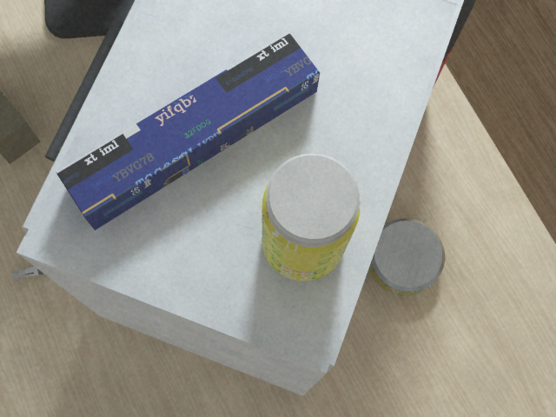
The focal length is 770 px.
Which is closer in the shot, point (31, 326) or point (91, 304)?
point (91, 304)

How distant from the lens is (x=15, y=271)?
34.55 inches

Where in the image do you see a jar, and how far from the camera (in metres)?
[308, 216], 0.468 metres

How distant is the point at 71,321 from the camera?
0.87m

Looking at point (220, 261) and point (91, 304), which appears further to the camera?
point (91, 304)

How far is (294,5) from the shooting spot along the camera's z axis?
63.9 cm

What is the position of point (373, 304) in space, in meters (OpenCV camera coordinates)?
(0.109, 0.110, 0.885)

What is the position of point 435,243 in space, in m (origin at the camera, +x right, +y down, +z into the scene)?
(0.178, 0.040, 0.872)

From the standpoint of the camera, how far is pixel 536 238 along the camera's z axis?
0.91m

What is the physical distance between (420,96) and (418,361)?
365mm

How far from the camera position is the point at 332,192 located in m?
0.47

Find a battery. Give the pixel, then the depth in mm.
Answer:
[26, 273], 876 mm

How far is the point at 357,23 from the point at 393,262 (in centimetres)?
31.9

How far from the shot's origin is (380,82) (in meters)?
0.62

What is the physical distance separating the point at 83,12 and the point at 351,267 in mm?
576

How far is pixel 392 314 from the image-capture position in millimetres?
883

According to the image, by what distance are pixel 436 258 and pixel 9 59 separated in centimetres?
57.6

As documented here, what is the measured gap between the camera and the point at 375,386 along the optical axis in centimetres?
85.9

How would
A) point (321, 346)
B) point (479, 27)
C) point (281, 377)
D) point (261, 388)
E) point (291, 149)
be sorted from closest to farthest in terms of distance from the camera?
point (321, 346) < point (291, 149) < point (281, 377) < point (261, 388) < point (479, 27)
